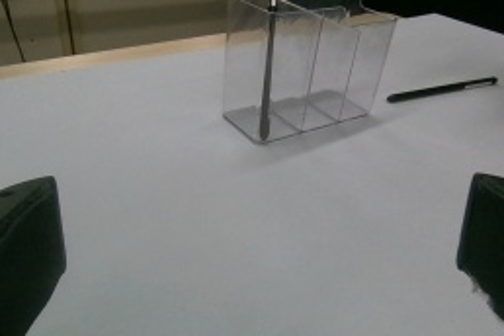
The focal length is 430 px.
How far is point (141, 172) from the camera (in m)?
0.292
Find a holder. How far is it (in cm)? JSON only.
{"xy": [333, 34], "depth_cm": 30.4}
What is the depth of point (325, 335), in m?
0.195
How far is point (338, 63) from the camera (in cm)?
32.3
